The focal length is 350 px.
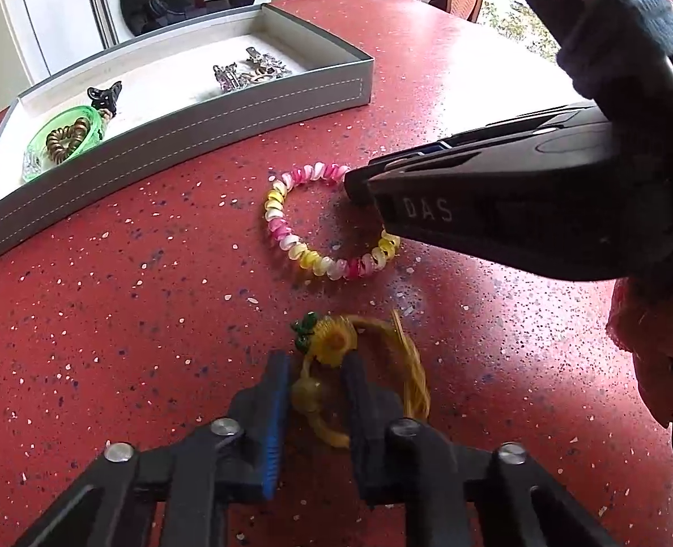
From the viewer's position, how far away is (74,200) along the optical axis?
0.522ft

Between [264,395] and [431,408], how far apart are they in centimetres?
6.6

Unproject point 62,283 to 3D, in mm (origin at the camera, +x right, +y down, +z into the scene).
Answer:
(-142, 5, 140)

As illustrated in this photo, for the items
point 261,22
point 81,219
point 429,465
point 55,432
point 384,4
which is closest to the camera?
point 429,465

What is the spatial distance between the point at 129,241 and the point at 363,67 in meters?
0.176

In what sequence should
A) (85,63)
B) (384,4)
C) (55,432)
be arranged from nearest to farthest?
(55,432) → (85,63) → (384,4)

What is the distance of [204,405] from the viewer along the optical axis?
118 millimetres

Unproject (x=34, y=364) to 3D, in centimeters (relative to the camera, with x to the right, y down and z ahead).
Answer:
(-14.3, 4.4, 11.6)

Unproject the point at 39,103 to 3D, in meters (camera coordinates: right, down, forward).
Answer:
(-0.301, -0.176, 0.228)

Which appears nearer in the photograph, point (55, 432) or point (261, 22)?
point (55, 432)

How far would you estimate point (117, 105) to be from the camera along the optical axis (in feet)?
0.742

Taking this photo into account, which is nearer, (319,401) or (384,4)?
(319,401)

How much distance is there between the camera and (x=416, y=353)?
0.427ft

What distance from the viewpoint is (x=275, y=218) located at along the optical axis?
0.160m

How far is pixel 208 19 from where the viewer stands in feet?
0.904

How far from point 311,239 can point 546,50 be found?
17.415 ft

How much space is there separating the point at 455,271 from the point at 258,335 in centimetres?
9.2

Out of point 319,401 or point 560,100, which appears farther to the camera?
point 560,100

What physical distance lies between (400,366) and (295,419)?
0.146 ft

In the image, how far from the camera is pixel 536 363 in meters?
0.131

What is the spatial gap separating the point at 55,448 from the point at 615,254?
0.187 meters

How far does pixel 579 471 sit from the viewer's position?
0.104 m

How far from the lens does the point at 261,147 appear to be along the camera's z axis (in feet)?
0.646
